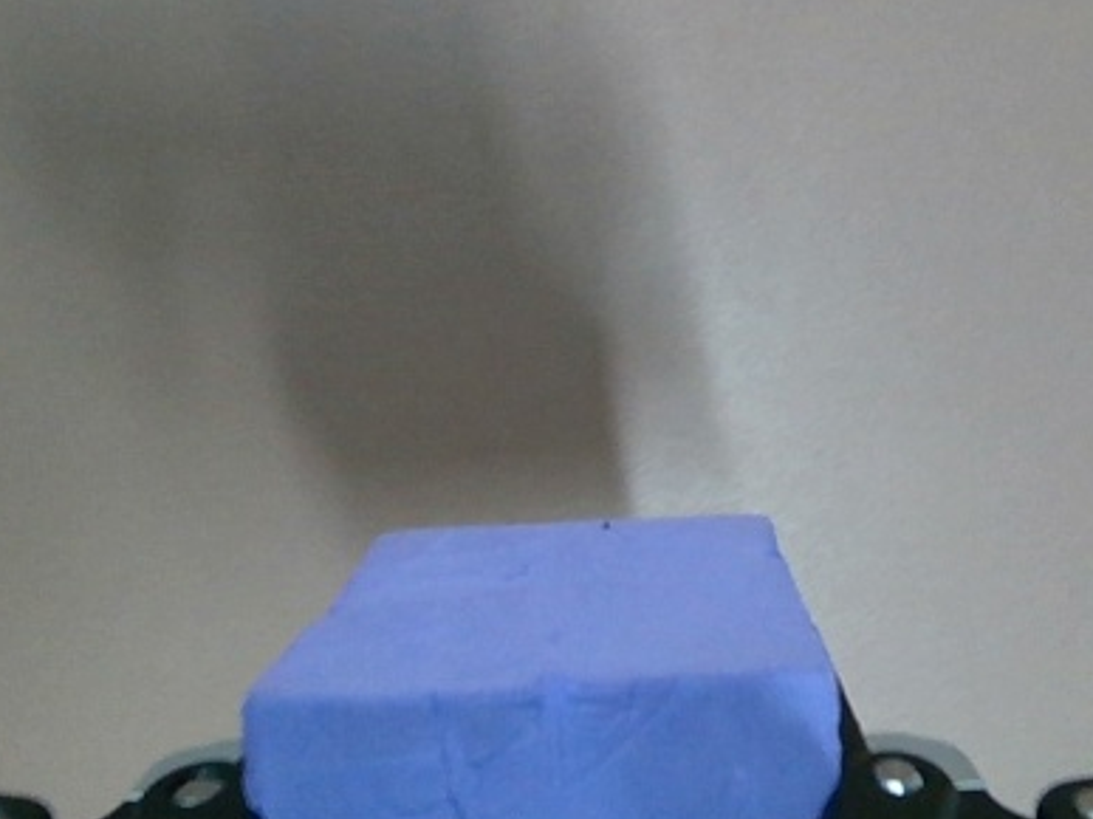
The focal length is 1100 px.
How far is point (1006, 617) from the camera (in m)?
0.267
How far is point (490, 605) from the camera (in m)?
0.137
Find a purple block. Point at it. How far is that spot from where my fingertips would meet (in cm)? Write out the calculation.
Where the fingertips would meet: pixel (575, 667), depth ≈ 16.4 cm
Purple block: pixel (538, 732), depth ≈ 11.5 cm
Ahead = object depth - fingertip depth = 11.5 - 16.4 = -4.9 cm
Right of the fingertips ≈ -0.1 cm
Down from the fingertips ≈ -1.1 cm
Total distance = √(ahead² + right² + down²) = √((-4.9)² + (-0.1)² + (-1.1)²) = 5.0 cm
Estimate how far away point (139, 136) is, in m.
0.245
